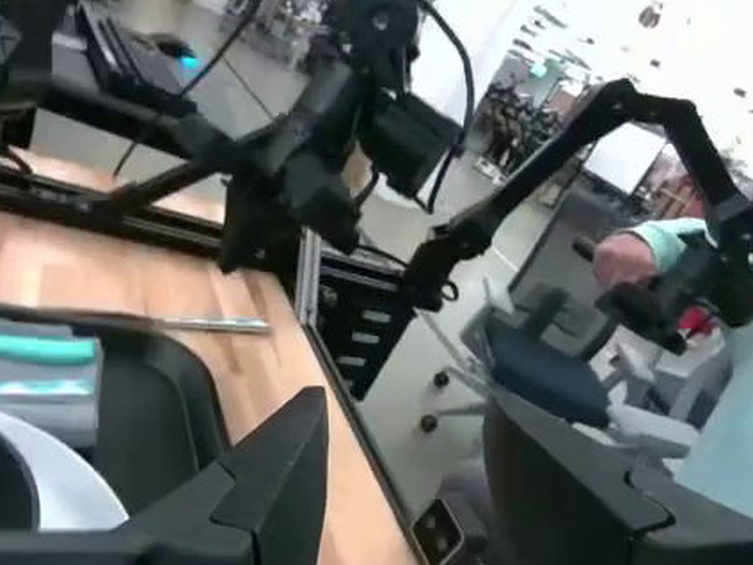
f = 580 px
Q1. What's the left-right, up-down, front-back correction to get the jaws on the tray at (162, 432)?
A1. 16.4 centimetres left, then 18.8 centimetres down, then 29.8 centimetres forward.

